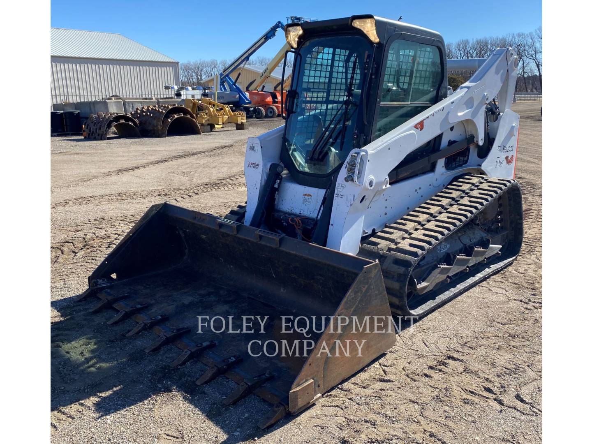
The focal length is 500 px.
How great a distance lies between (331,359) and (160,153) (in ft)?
40.0

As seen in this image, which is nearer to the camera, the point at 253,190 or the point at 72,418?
the point at 72,418

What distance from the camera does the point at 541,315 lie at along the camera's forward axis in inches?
175

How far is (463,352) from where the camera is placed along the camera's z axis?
3.84m

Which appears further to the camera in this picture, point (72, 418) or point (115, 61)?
point (115, 61)

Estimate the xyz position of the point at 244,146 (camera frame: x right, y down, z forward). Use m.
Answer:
(-1.58, -2.31, 15.54)

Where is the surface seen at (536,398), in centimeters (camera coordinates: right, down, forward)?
(156, 114, 326)

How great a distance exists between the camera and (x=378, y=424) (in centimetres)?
303

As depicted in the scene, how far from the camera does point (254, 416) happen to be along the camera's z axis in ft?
10.2

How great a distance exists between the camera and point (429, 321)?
4332 mm

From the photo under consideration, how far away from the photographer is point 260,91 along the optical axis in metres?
30.4

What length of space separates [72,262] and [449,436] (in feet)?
15.1

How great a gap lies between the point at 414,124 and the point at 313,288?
1688 millimetres

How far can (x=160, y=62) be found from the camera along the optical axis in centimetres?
3806

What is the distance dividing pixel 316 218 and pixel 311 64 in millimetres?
1531

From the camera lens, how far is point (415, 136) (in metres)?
4.45

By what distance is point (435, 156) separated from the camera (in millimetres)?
4949

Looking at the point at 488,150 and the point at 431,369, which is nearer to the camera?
the point at 431,369

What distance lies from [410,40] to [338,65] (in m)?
0.67

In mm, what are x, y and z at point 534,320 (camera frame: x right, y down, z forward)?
(2055, 846, 4352)

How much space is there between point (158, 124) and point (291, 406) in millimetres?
16748

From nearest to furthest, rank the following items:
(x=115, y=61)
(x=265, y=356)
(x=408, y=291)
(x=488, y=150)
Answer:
1. (x=265, y=356)
2. (x=408, y=291)
3. (x=488, y=150)
4. (x=115, y=61)

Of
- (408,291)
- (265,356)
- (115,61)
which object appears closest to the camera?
(265,356)
